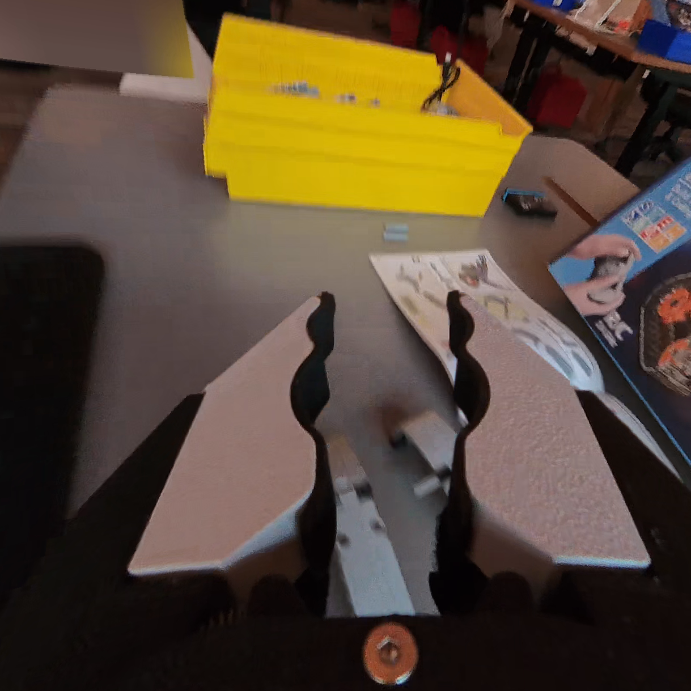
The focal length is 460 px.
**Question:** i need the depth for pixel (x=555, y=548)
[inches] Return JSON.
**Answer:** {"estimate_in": 2.4}

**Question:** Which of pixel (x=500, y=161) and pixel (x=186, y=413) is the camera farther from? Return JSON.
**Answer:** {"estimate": "pixel (x=500, y=161)"}

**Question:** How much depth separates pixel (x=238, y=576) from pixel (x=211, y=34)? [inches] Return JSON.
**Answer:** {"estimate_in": 61.7}

